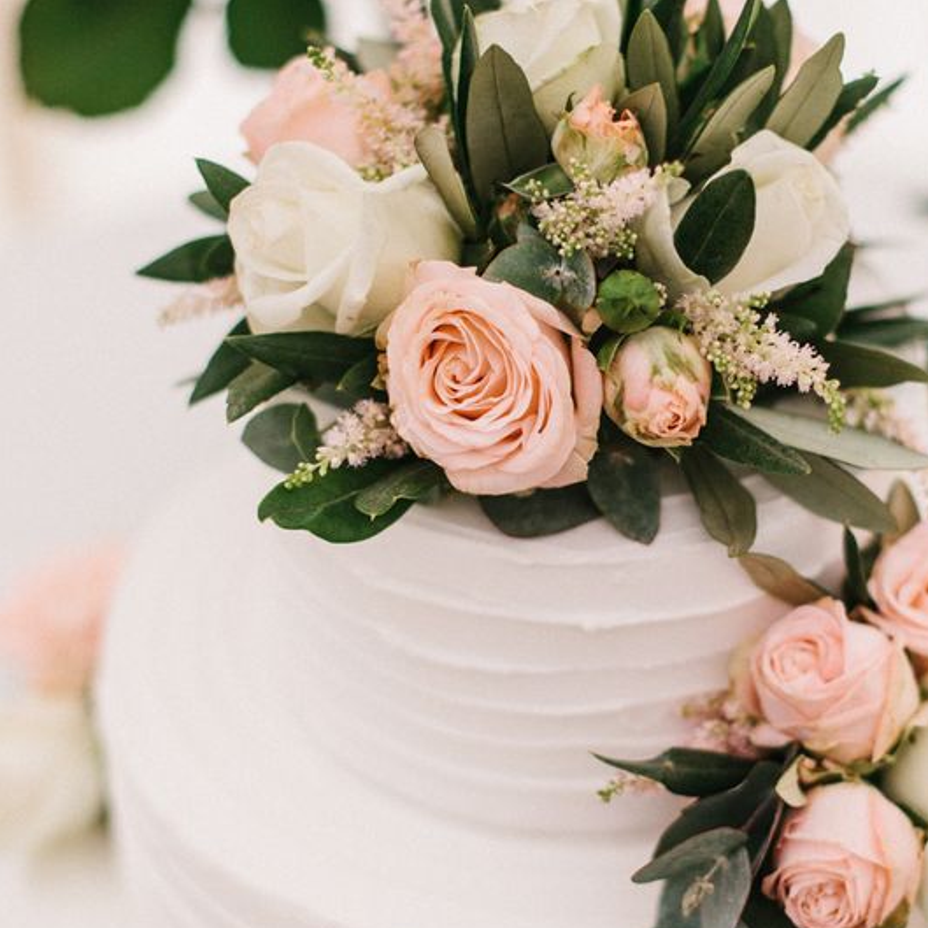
Q: Give me the direct distance from the flower arrangement @ column 549, row 256 to point column 707, row 221. Give it in mm.
A: about 37 mm
Q: Farther one, the pink rose @ column 490, row 383 or the cake tier @ column 437, row 781?
A: the cake tier
Q: What distance separates the green leaf @ column 834, row 441 from the cake tier @ column 437, row 781 in mm?
A: about 138 mm
Q: How far away from the viewer does the flower arrangement @ column 549, row 256 sit in mm?
A: about 519 mm
Q: camera to point column 707, row 825 distance pls
Give it in mm.
A: about 542 mm
Q: Determine the distance from the pink rose @ column 490, row 383 to point column 707, row 825. Give it in mm.
A: about 122 mm
